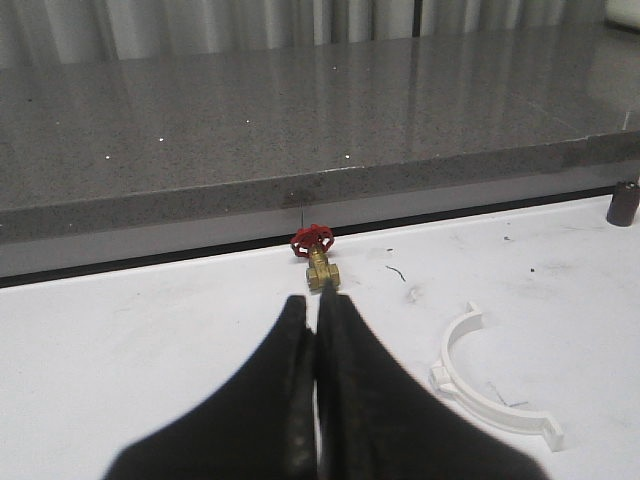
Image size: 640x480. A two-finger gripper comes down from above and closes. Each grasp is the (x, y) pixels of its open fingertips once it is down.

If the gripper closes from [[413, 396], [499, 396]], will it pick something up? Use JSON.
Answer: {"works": true}

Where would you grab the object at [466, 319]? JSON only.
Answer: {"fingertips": [[419, 385], [466, 377]]}

